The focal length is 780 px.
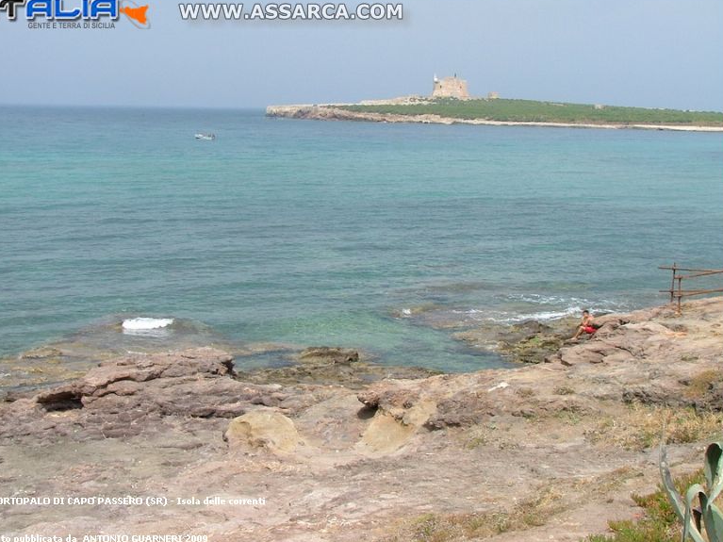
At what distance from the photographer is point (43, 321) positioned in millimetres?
26354

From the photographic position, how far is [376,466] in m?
13.7

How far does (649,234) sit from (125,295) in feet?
97.8

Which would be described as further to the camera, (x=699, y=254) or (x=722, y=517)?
(x=699, y=254)

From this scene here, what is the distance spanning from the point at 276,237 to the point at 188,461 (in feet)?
87.3

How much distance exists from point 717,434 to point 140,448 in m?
10.5

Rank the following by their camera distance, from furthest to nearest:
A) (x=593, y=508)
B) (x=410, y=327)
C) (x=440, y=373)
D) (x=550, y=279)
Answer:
(x=550, y=279) → (x=410, y=327) → (x=440, y=373) → (x=593, y=508)

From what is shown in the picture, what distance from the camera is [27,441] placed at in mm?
15662

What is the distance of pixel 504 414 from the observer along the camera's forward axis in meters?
15.0

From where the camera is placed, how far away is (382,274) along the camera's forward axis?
3369cm

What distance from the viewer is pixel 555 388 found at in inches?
612

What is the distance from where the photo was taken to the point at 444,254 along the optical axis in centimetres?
3793

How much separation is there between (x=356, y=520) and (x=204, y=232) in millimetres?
31682

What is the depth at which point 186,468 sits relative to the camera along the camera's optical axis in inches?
559

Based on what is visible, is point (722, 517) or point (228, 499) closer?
point (722, 517)

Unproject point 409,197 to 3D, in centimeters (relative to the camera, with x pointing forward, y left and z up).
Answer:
(5716, -352, 538)

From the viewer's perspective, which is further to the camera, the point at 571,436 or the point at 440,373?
the point at 440,373

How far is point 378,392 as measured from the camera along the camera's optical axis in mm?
16494

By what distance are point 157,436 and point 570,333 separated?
14668 millimetres

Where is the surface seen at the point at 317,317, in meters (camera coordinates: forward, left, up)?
(27.97, 1.59, -1.65)

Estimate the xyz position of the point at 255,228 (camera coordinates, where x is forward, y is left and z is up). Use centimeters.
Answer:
(4287, 580, 233)

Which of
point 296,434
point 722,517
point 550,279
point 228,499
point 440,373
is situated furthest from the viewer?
point 550,279

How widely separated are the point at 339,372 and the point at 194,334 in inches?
240
